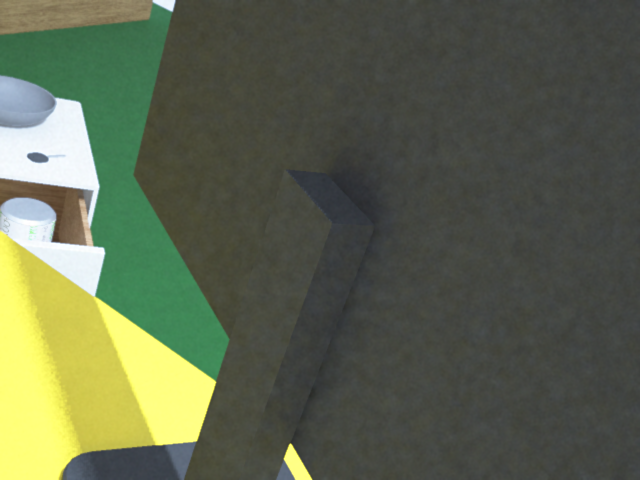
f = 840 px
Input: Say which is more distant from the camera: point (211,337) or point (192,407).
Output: point (211,337)
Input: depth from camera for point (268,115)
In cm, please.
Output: 51
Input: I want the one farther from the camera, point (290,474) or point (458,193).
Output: point (290,474)
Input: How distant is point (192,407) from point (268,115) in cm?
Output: 28
